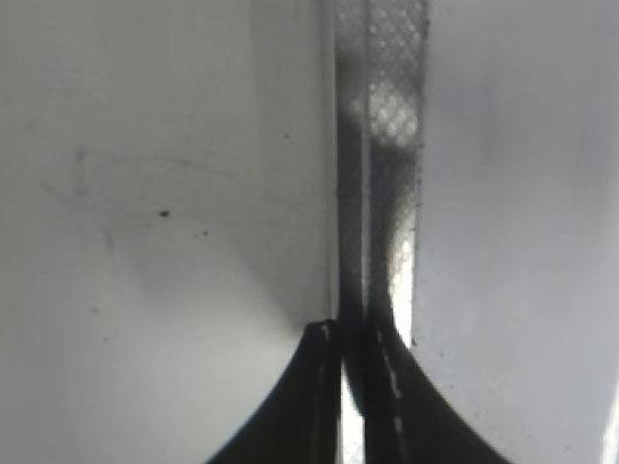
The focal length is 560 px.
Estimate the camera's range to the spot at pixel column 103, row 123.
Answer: Roughly 10.5 cm.
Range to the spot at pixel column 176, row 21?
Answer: Roughly 9.8 cm.
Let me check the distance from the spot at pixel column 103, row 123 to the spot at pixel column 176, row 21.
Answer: Roughly 2.3 cm.
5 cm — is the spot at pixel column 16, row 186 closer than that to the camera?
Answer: No.
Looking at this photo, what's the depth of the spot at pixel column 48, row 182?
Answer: Roughly 10.9 cm.
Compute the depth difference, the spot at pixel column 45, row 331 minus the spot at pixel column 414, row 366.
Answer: Roughly 2.4 cm.
